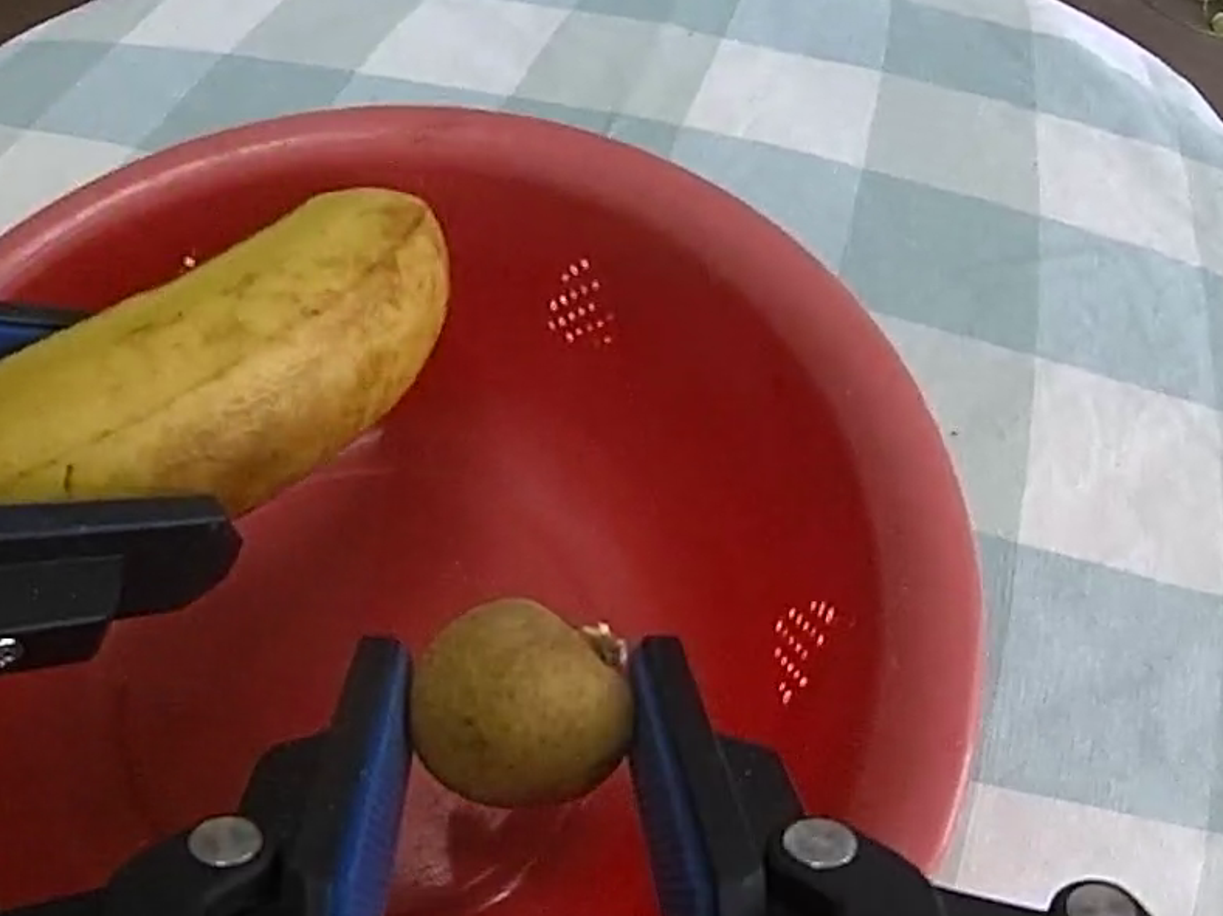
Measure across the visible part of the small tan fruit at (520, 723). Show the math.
Actual size: about 2.6 cm
Opposite edges: (520, 599), (520, 805)
Size in the image = 805 - 599 = 206 px
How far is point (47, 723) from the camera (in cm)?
16.4
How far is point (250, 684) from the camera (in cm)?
17.6
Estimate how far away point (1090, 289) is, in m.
0.216
